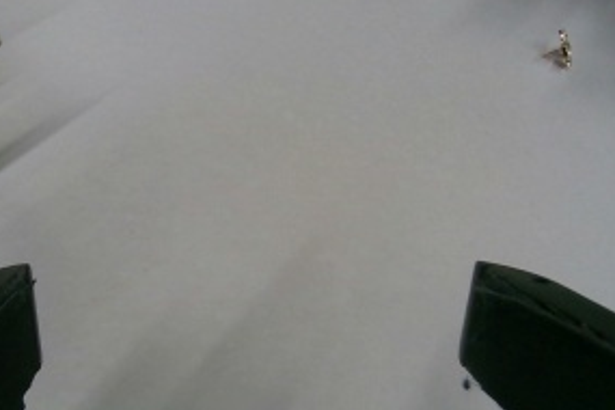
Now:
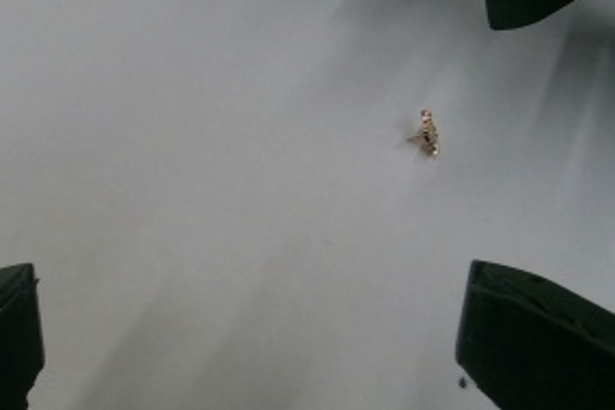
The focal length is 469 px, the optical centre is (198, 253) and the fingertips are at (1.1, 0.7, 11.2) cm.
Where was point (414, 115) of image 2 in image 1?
[552, 34]
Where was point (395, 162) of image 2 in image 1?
[529, 76]
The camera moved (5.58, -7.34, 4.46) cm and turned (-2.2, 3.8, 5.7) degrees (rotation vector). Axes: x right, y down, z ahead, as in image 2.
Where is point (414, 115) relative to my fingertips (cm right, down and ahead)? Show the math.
Match in image 1: (552, 34)
Lens distortion: small
Without the rotation = (552, 34) rotated by (2.2, -3.8, -5.7) degrees = (489, -10)
Parallax in y = -10 - 115 = -125 px
Pixels from centre = -10 - 253 = -263 px
Depth = (focal length * move down - pixels from centre * move ahead) / parallax = (469 * (-7.34) - (-263) * 4.46) / (-125) = (-3442.46 - (-1172.98)) / (-125) = -2269.48 / (-125) = 18.2 cm
Right of the camera = (x - centre x) * depth / focal length = (414 - 198) * 18.2 / 469 = 8.4 cm
Down from the camera = (y - centre y) * depth / focal length = (115 - 253) * 18.2 / 469 = -5.4 cm
Offset = (right, down, depth) - fingertips = (8.4, -5.4, 18.2) - (1.1, 0.7, 11.2) = (7.3, -6.1, 7.0) cm
Between the fingers? no
